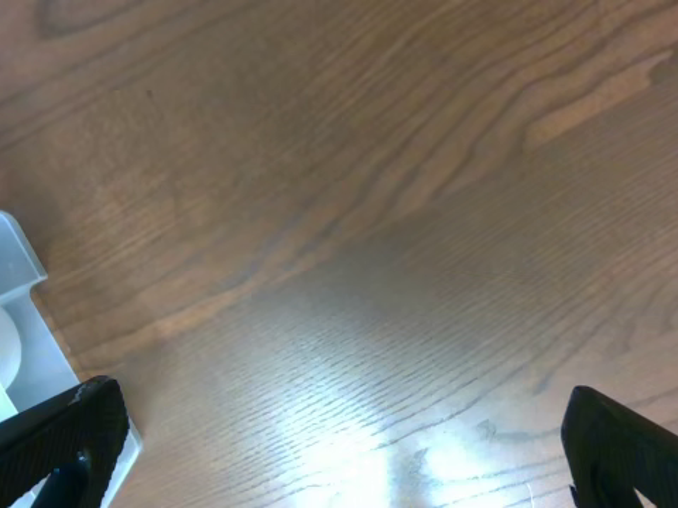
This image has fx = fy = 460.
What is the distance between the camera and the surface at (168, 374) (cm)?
38 cm.
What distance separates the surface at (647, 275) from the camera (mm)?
353 mm.
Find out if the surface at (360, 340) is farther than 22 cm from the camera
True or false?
True.
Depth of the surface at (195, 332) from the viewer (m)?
0.37 m.
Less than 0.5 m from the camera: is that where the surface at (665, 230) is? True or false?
True.
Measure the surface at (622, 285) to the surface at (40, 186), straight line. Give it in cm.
47 cm.
